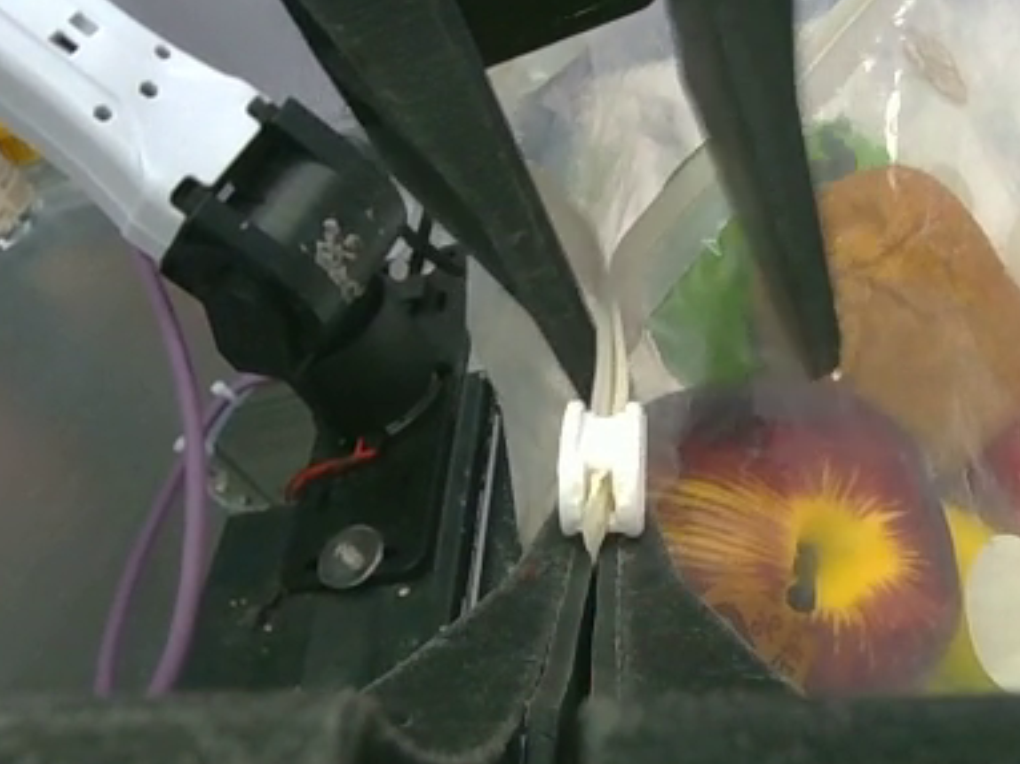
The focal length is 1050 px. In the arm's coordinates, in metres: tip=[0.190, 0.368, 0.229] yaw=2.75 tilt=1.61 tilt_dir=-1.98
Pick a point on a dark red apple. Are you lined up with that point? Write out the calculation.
Dark red apple: pixel (797, 517)
Spot straight below the gripper: (606, 516)
Offset right in the image ≈ 0.025 m
Offset up in the image ≈ 0.011 m
Image right, in the arm's axes = (cos(yaw), sin(yaw)) = (cos(2.75), sin(2.75)) = (-0.924, 0.382)
Image up, in the arm's axes = (-sin(yaw), cos(yaw)) = (-0.382, -0.924)
Move = offset right × image right + offset up × image up = 0.025 × (-0.924, 0.382) + 0.011 × (-0.382, -0.924) = (-0.027, -0.001) m
Goal = tip + move = (0.190, 0.368) + (-0.027, -0.001) = (0.163, 0.367) m
Distance to move = √((-0.027)² + (-0.001)²) = 0.027 m
Lined up (within 0.02 m)? 0.027 ≥ 0.02, so no
